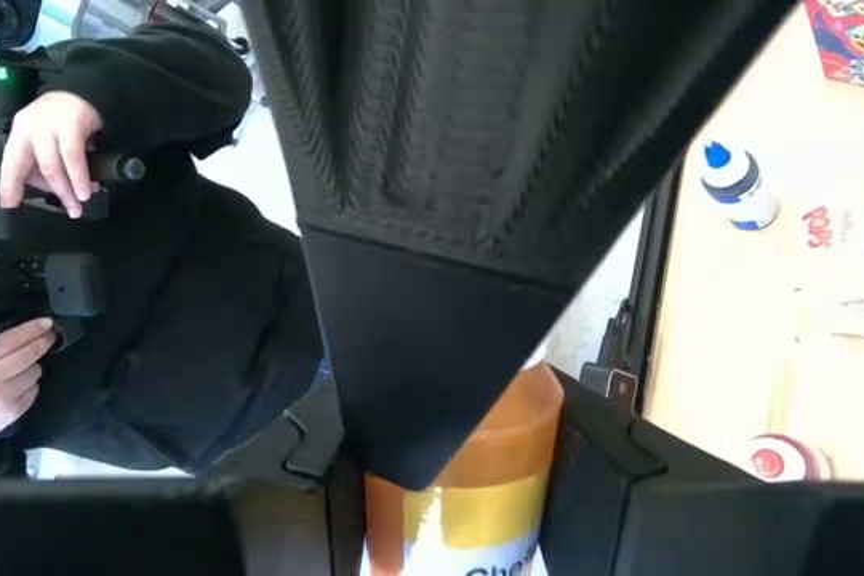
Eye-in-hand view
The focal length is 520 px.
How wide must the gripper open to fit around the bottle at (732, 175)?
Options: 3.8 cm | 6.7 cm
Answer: 3.8 cm
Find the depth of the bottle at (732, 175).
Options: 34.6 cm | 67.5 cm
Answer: 34.6 cm
